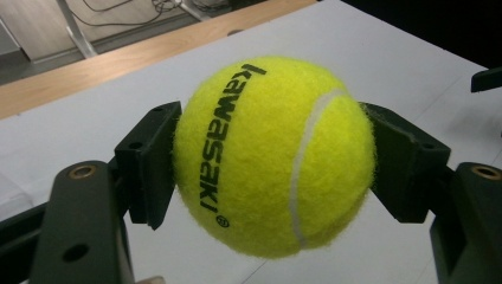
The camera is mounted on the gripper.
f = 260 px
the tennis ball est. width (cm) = 6.4
